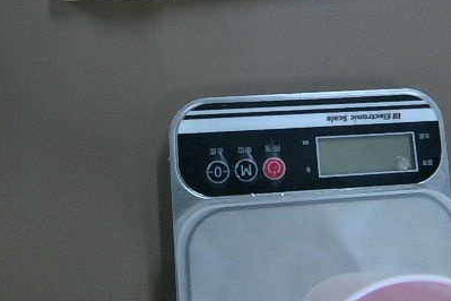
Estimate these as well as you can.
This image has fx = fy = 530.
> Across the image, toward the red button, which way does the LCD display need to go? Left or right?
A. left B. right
A
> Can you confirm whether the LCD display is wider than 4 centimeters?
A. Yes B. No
B
